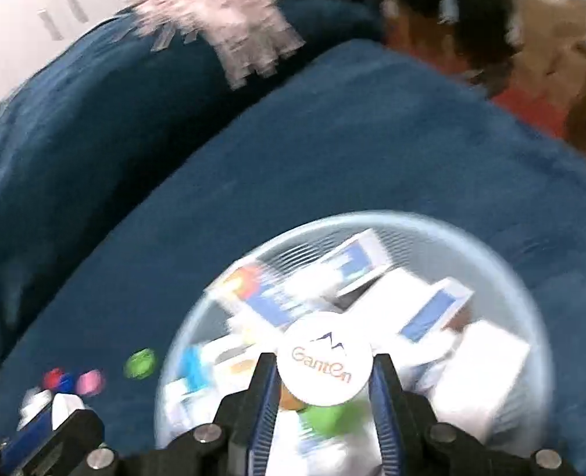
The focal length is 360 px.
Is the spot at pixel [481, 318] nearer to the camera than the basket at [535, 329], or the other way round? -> The basket at [535, 329] is in front.
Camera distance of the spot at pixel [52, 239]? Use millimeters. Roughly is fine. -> Roughly 506 mm.
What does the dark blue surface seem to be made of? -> Soft fabric
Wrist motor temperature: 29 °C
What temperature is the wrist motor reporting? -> The wrist motor is reporting 29 °C.
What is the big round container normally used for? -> Holding or storing small items
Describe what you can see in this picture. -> A black gripper and a white disc with a logo are seen above a round container full of small boxes and other items, which sits on a dark blue fabric surface.
